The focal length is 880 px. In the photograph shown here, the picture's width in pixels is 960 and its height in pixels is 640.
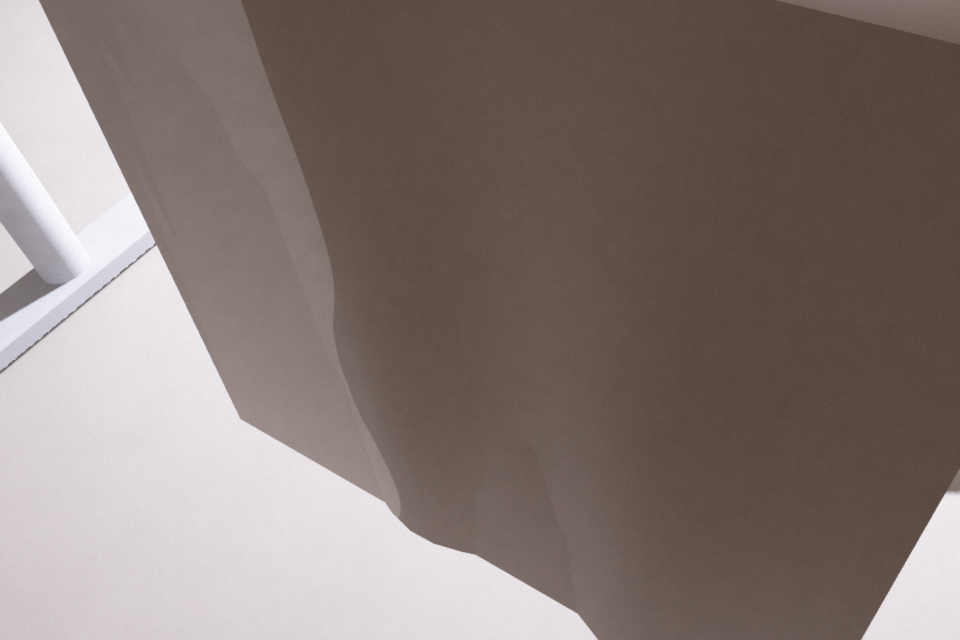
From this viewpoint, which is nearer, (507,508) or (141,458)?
(507,508)

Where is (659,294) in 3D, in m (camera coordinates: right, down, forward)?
(0.025, -0.004, 0.125)

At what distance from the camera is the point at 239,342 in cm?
24.9

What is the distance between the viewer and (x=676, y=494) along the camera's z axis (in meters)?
0.156

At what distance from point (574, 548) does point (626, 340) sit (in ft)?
0.292

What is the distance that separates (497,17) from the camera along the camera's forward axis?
11.1 cm

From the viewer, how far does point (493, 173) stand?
0.133 metres

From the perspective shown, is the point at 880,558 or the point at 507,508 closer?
the point at 880,558

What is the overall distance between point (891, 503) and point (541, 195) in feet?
0.221

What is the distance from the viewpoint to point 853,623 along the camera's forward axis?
0.158 m

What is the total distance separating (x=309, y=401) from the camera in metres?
0.248

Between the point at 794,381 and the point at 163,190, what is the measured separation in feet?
0.508

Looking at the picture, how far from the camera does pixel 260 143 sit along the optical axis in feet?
0.555

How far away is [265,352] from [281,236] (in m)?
0.059

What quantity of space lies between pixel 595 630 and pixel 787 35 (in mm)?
180

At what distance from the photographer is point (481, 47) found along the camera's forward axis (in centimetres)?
11.6

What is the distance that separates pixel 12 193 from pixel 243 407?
0.159 meters

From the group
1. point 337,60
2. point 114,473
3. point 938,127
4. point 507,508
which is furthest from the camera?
point 114,473

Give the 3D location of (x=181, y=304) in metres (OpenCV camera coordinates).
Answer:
(-0.134, -0.007, 0.398)

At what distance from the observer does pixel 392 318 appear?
181mm

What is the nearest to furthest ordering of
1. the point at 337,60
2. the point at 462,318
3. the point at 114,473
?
the point at 337,60 → the point at 462,318 → the point at 114,473

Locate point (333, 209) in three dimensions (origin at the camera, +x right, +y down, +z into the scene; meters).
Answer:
(-0.027, -0.021, 0.166)
